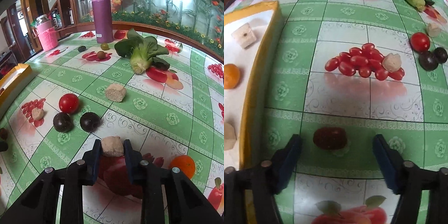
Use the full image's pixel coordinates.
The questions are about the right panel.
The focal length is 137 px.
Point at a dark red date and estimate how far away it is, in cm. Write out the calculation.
Pixel: (330, 138)
Endpoints: (312, 138), (347, 138)
Apparent size = 347 − 312 = 35 px
True size ≈ 3.0 cm
Depth = focal length × true size / apparent size = 137 × 3.0 / 35 = 11.7 cm
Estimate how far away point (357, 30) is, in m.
0.174
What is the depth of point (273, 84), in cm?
14.3
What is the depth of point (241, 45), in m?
0.147
